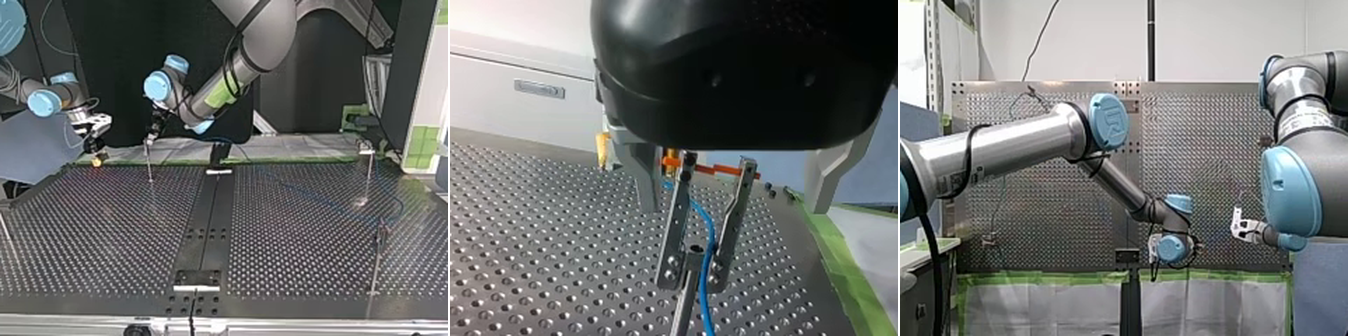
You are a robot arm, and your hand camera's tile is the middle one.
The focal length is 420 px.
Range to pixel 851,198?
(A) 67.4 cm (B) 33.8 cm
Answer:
(A) 67.4 cm
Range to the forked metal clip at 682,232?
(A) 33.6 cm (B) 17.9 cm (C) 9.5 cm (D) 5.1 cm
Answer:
(B) 17.9 cm
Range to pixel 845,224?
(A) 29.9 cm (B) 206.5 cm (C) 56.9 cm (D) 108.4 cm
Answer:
(C) 56.9 cm
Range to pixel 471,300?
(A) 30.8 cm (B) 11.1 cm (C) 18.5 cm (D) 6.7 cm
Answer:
(A) 30.8 cm
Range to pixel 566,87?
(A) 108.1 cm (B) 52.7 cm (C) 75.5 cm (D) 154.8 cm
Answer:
(A) 108.1 cm
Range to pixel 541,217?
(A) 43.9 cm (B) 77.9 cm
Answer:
(A) 43.9 cm
